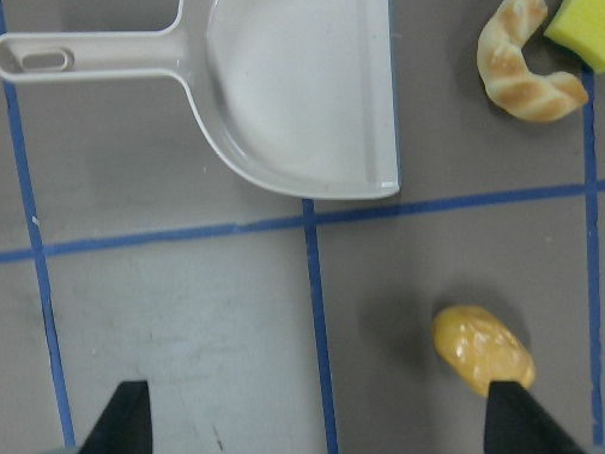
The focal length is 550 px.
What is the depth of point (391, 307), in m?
0.487
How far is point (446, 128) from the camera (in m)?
0.480
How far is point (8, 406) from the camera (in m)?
0.489
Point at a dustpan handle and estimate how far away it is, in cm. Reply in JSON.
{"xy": [25, 58], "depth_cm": 41.9}
